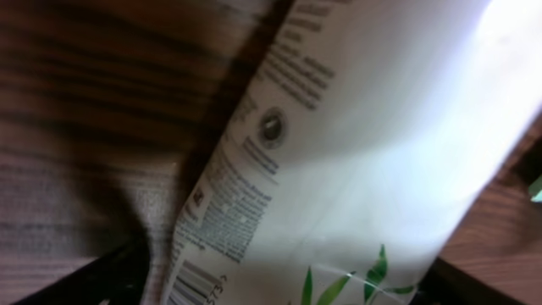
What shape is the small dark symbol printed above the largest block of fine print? It is round.
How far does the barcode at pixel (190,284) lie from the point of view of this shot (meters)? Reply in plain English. The camera is 0.078 m from the barcode at pixel (190,284).
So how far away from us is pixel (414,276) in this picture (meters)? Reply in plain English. 0.066 m from the camera.
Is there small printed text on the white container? Yes, small dark text is printed along its side.
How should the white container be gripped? Hold it gently around its sides, as squeezing it hard might deform it or push out anything inside.
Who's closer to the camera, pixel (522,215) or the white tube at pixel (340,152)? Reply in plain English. The white tube at pixel (340,152), it seems.
